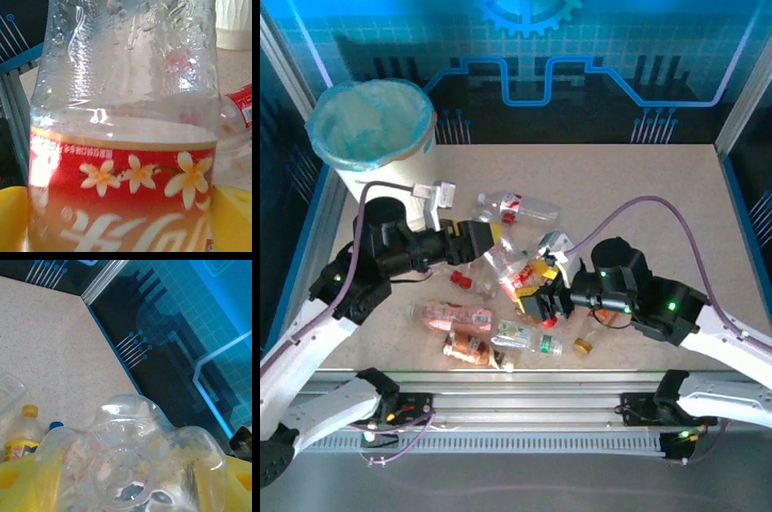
Operator: depth of the red-labelled bottle at (123, 208)
Answer in inches. Just the number.
Robot: 2.6
